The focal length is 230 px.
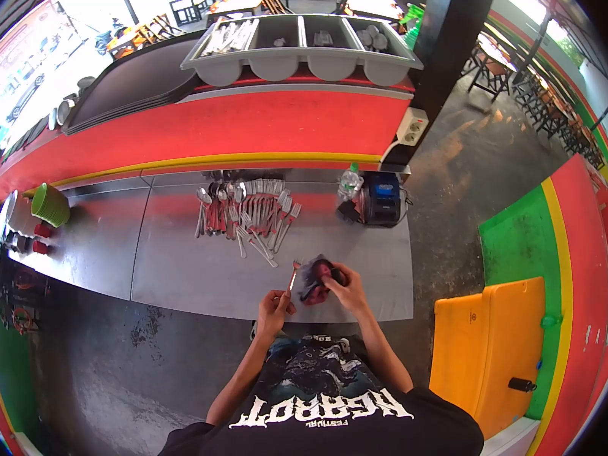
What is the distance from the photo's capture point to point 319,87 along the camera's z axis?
46.3 cm

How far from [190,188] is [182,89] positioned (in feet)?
1.577

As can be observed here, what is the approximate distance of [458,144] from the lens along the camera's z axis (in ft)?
6.454

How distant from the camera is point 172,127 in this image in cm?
55.7

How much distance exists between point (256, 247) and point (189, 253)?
0.244 m

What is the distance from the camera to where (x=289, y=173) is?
865 millimetres

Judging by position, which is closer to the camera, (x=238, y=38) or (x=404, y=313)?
(x=238, y=38)

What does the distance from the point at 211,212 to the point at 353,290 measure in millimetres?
532

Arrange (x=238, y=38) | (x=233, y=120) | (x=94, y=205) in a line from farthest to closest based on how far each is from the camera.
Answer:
(x=94, y=205) → (x=233, y=120) → (x=238, y=38)

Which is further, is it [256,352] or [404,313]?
[404,313]

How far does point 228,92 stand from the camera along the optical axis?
1.499 ft

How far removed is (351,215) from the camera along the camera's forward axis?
0.762 meters

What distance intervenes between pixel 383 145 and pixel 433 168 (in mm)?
1509

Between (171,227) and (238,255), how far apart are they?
11.42 inches

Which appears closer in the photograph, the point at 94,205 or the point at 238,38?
the point at 238,38

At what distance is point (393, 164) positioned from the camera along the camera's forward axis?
743 mm

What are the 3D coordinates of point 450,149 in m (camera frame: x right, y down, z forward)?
(1.494, -0.791, 1.923)

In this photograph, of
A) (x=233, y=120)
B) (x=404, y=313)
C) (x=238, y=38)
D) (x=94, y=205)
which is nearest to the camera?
(x=238, y=38)

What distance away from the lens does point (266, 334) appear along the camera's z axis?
1.474 feet

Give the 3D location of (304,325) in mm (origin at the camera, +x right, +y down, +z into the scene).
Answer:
(7, 616, 1379)

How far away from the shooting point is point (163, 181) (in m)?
0.821

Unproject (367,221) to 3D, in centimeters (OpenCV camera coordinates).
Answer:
(21.0, -2.2, 74.8)

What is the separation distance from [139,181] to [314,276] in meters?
0.847
